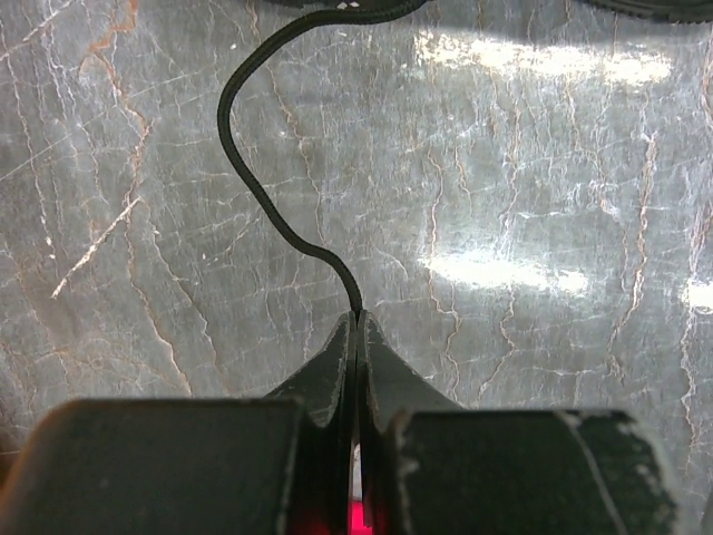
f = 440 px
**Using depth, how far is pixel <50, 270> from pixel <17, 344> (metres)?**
0.044 m

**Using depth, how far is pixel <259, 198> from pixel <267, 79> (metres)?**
0.050 m

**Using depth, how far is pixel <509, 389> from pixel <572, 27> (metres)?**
0.159 m

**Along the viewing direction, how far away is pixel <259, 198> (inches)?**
7.5 in

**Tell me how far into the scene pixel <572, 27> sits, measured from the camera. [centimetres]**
17.2 cm

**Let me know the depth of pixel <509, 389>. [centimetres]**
20.8 cm

